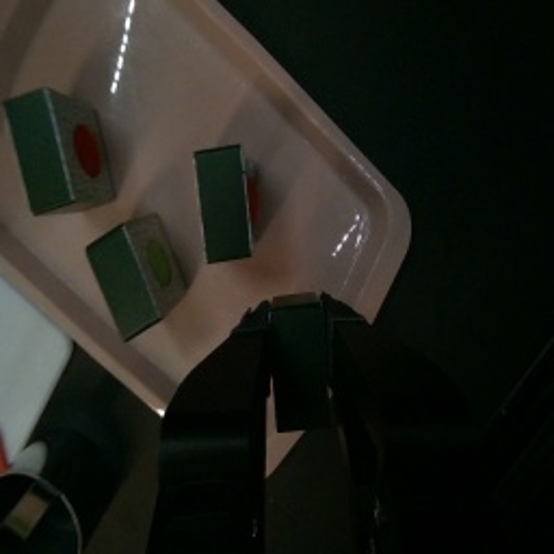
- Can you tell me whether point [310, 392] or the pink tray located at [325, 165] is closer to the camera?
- point [310, 392]
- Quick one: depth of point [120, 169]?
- approximately 0.179 m
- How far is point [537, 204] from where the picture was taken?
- approximately 0.177 m
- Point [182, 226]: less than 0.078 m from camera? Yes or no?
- no
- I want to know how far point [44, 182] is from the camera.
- approximately 0.144 m
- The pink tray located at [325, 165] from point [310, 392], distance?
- approximately 0.094 m
